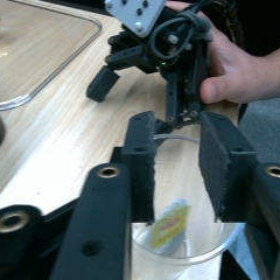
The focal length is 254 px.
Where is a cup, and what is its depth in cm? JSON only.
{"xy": [183, 242], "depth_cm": 19.9}
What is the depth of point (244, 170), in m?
0.082
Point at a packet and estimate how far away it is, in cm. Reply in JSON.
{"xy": [169, 224], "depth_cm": 20.5}
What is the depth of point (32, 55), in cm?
35.2
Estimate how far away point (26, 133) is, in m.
0.257
